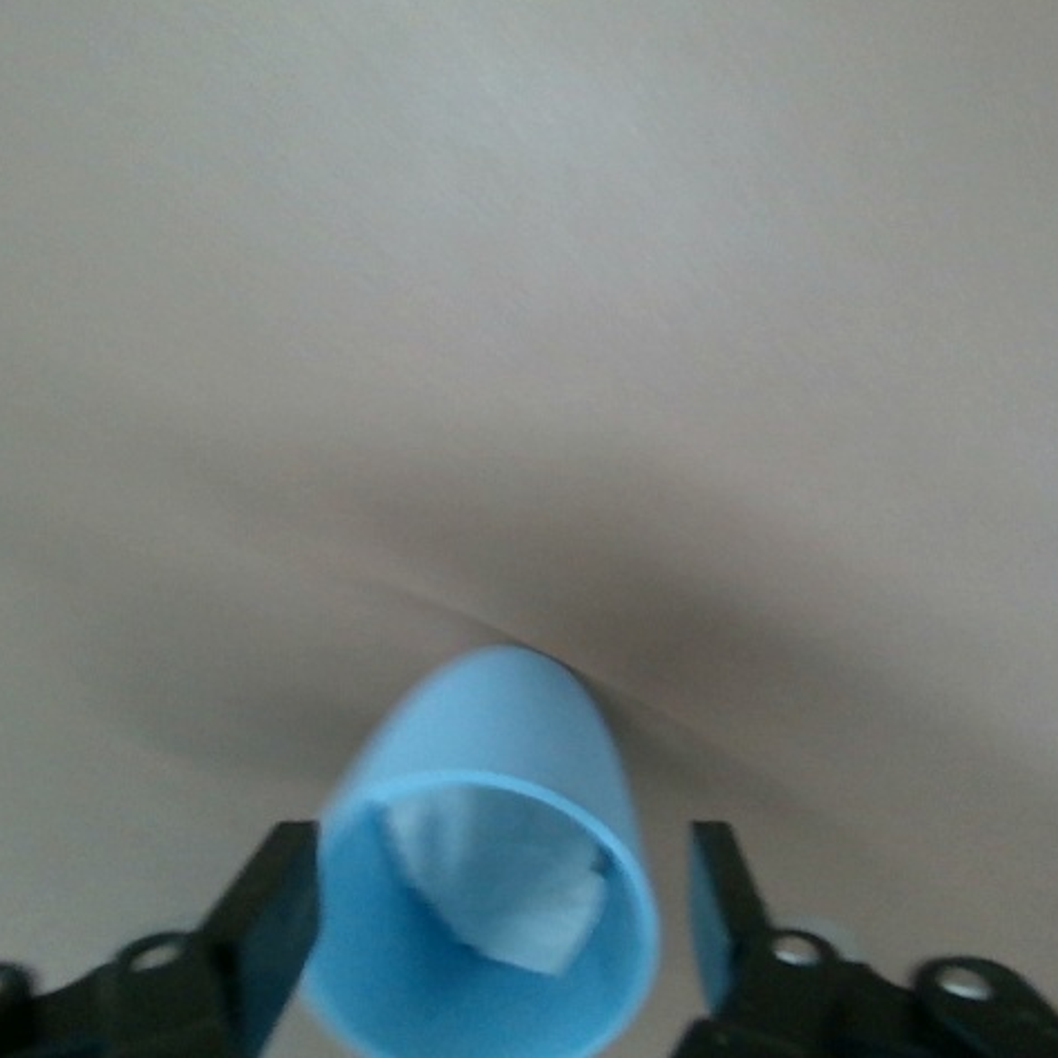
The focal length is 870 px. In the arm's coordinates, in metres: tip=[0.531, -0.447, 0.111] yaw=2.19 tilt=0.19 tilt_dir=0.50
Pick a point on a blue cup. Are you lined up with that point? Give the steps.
Blue cup: at (502, 728)
Where the gripper would land: (519, 727)
Error right in the picture ≈ -0.003 m
Error up in the picture ≈ 0.005 m
Picture right, in the arm's axes = (cos(yaw), sin(yaw)) = (cos(2.19), sin(2.19)) = (-0.580, 0.814)
Picture up, in the arm's axes = (-sin(yaw), cos(yaw)) = (-0.814, -0.580)
Move = error right · picture right + error up · picture up = -0.003 · (-0.580, 0.814) + 0.005 · (-0.814, -0.580) = (-0.002, -0.005) m
Target = tip + move = (0.531, -0.447) + (-0.002, -0.005) = (0.529, -0.452) m
Distance to move = √((-0.002)² + (-0.005)²) = 0.005 m
Lined up (within 0.02 m)? 0.005 < 0.02, so yes
